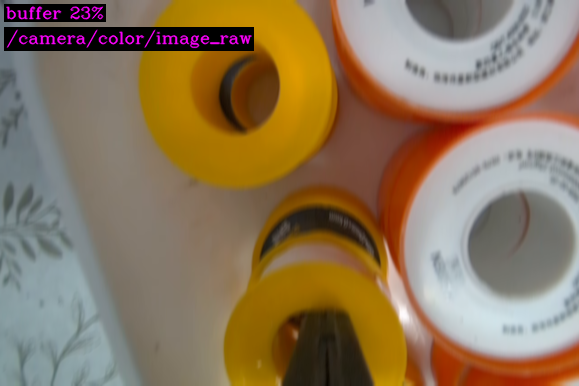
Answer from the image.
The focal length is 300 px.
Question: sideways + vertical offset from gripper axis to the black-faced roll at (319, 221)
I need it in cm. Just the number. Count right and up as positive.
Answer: -0.5, 1.8

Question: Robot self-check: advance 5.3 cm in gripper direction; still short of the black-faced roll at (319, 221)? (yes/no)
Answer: No

